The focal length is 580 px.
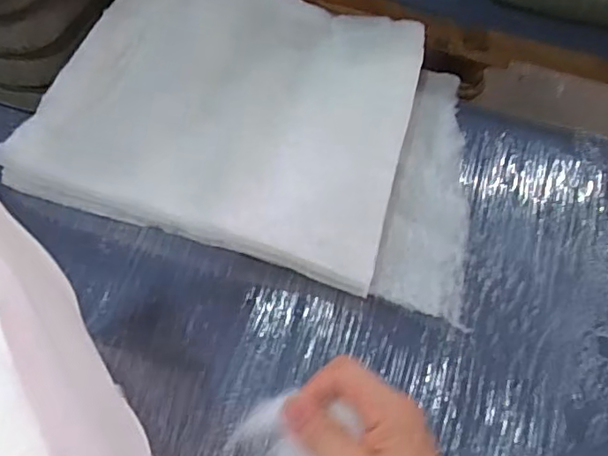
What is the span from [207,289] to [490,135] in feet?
1.770

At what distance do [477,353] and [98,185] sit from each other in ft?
1.938

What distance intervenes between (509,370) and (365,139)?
385 millimetres

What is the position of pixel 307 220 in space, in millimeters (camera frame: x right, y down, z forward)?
(6, -12, 813)

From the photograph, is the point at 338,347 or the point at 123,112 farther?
the point at 123,112

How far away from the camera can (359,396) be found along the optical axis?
0.366 meters

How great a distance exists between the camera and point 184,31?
948mm

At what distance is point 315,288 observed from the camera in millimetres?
831

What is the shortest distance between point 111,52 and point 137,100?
0.325 feet

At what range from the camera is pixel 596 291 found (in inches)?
32.85

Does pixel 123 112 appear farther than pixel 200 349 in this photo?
Yes

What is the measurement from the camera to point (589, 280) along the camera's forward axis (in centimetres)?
84.4

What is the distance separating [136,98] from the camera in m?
0.902

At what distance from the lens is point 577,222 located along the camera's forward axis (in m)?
0.892

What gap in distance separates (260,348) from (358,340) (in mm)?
133

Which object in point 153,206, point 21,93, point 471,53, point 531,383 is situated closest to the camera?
point 531,383

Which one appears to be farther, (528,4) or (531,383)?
(528,4)

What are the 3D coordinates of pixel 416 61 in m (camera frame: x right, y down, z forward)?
(0.193, -0.285, 0.954)

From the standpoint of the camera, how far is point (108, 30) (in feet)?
3.071

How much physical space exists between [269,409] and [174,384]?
43.1cm

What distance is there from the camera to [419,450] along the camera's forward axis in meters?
0.353

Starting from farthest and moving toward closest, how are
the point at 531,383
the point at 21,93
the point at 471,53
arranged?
the point at 471,53, the point at 21,93, the point at 531,383

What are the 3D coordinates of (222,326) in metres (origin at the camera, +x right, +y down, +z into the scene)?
(-0.109, 0.132, 0.809)
